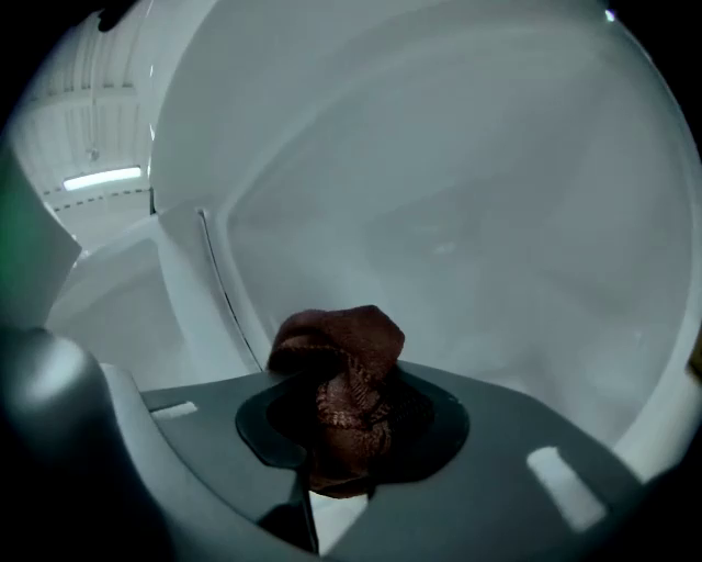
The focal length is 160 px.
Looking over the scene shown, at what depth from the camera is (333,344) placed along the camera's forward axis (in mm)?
76

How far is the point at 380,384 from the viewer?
7.0cm

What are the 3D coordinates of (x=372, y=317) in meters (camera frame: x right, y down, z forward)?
(0.010, 0.023, 0.089)

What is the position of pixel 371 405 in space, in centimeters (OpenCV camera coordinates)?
(0.8, 6.3, 6.8)

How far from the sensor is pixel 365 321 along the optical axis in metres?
0.086

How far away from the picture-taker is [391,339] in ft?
0.273

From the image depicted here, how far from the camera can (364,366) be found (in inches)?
2.78

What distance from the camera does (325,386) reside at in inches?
2.77

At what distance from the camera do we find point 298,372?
0.068 m

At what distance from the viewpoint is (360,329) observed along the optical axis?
8.2 centimetres

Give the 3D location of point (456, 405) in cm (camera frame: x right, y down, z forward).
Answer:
(3.5, 4.4, 4.3)

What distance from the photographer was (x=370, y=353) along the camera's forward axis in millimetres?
74

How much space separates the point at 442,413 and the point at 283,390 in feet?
0.201
